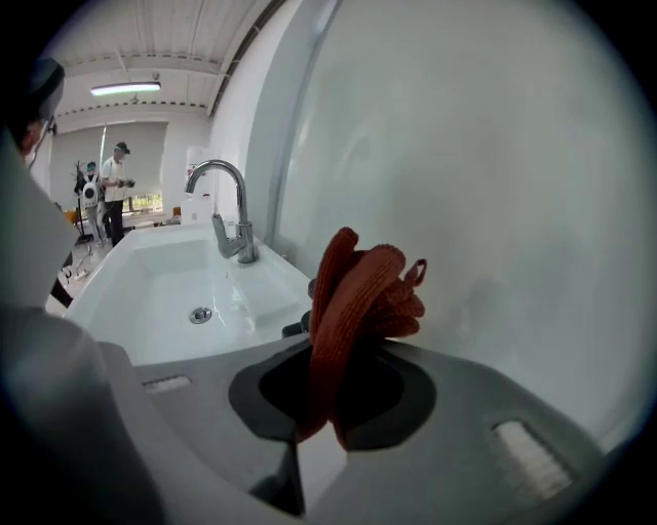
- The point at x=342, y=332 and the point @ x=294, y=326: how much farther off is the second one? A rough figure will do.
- Depth difference is 99 mm.
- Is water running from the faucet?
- No, it isn't
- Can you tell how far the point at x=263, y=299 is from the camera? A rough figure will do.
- Maybe 299 mm.
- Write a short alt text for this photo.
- Gripper holding reddish-brown cloth near a white sink
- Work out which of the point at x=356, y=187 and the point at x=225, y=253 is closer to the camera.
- That would be the point at x=225, y=253.
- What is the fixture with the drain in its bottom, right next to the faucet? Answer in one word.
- Sink
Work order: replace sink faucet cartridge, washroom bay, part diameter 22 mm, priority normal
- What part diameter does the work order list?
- 22 mm
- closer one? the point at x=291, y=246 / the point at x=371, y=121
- The closer one is the point at x=371, y=121.
